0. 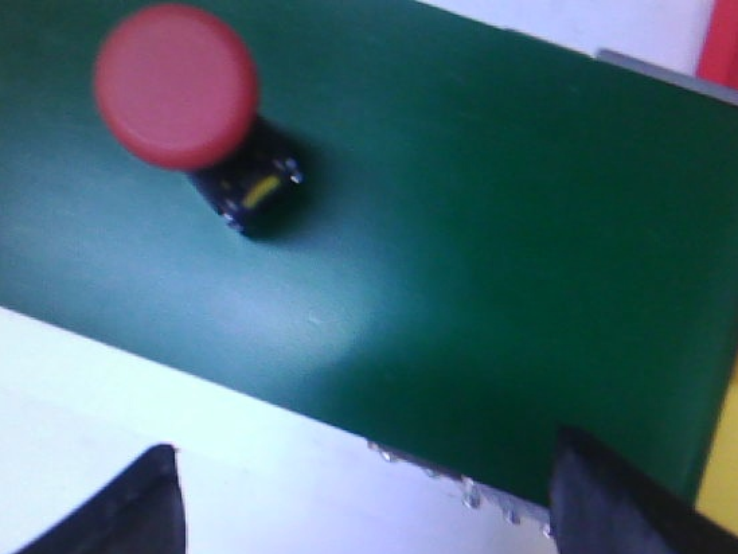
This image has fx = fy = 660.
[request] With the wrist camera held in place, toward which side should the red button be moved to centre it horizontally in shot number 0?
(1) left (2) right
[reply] 2
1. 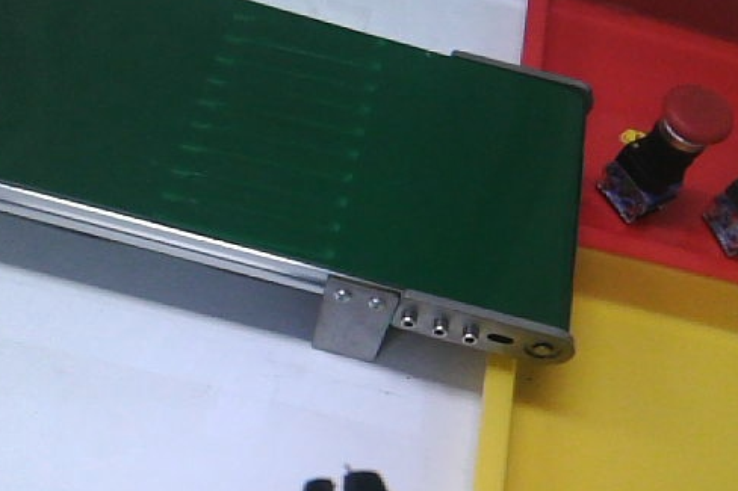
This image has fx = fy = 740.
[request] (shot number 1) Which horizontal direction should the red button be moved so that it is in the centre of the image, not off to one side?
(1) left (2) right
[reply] 1
